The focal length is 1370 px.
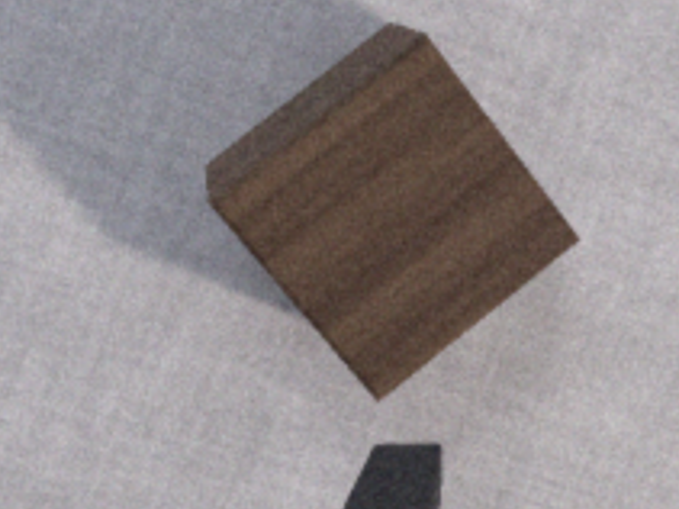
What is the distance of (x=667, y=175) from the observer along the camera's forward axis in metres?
0.235

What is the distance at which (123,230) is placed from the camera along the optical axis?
22.8 centimetres

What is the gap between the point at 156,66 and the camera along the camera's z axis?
223mm

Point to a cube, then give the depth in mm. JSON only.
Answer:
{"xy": [387, 207], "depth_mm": 193}

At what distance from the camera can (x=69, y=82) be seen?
222mm
